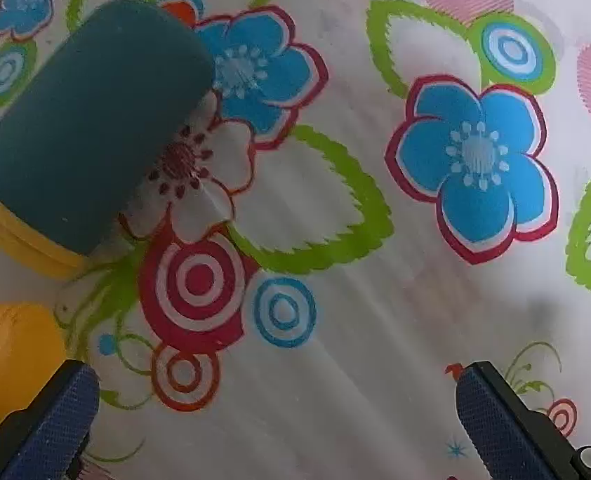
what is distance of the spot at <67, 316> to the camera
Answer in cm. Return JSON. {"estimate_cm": 17.2}
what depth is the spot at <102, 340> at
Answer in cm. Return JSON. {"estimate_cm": 16.9}
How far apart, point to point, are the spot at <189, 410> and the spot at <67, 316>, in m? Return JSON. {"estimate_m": 0.069}
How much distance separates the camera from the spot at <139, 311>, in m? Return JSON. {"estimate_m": 0.170}
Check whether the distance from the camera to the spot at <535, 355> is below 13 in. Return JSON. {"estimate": true}
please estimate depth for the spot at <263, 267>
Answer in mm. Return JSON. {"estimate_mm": 170}
